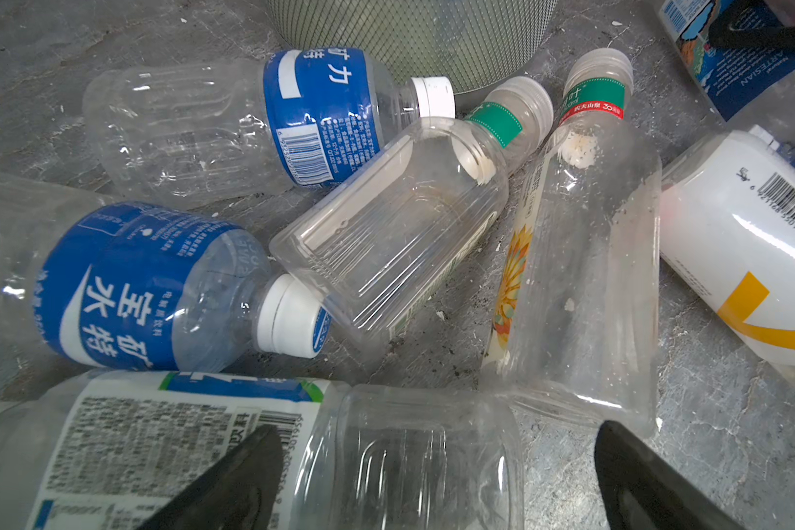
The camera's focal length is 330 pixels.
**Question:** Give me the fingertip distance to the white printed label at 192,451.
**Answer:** 7.2 cm

